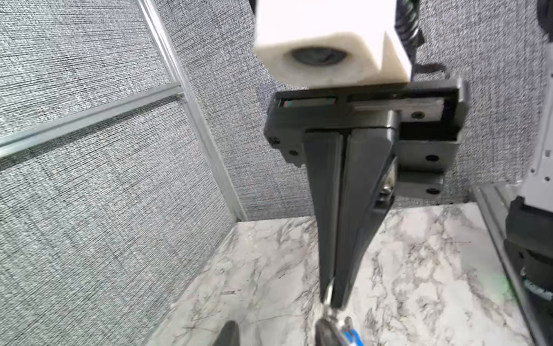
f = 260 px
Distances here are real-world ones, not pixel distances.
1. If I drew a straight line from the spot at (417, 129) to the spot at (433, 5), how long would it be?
~22.6 inches
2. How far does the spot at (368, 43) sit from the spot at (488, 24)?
Best guess: 26.2 inches.
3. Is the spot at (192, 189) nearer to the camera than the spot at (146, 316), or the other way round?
Pretty sure it's the spot at (146, 316).
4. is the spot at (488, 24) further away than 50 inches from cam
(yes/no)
no
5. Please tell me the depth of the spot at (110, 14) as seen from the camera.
Depth: 26.6 inches.
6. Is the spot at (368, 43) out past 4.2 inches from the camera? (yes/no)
no
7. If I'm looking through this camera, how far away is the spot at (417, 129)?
It's 5.6 inches away.
